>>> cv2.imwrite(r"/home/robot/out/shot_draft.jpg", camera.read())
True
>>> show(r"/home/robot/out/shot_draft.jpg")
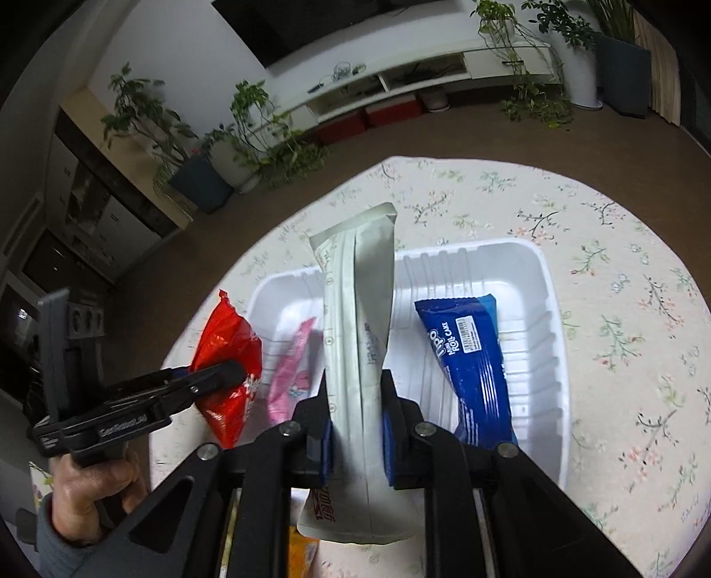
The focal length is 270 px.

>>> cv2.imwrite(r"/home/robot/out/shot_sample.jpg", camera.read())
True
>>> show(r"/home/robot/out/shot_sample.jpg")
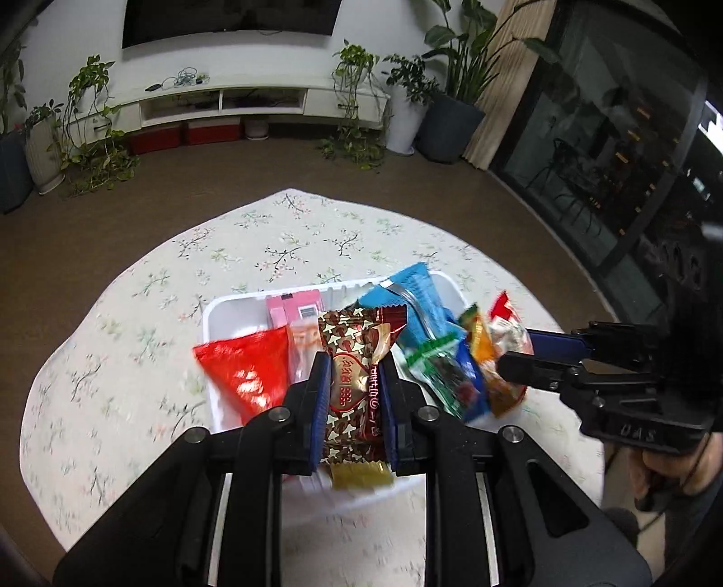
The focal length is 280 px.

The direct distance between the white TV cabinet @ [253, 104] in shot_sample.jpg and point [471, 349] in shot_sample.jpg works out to 177 cm.
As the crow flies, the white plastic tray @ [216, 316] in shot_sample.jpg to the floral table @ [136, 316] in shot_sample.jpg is 10 cm.
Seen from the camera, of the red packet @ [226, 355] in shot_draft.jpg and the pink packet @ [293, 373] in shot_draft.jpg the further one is the pink packet.
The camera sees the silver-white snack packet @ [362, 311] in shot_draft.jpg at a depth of 10 cm.
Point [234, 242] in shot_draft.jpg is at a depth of 155 cm.
